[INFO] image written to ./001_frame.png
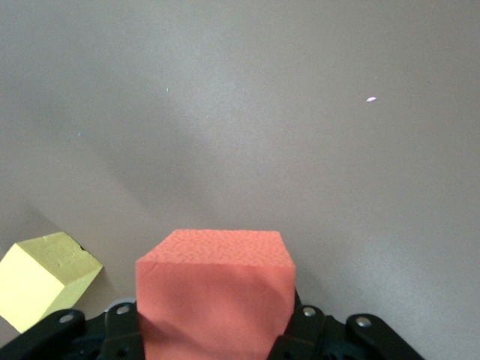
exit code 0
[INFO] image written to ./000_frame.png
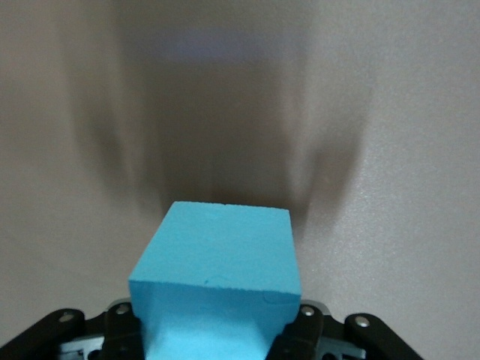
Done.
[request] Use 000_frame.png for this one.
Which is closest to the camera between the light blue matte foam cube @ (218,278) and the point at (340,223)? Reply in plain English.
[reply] the light blue matte foam cube @ (218,278)
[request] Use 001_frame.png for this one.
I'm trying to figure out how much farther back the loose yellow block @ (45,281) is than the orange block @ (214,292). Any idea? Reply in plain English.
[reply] 14.3 cm.
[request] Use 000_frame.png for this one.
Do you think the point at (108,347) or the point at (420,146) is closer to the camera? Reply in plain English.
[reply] the point at (108,347)
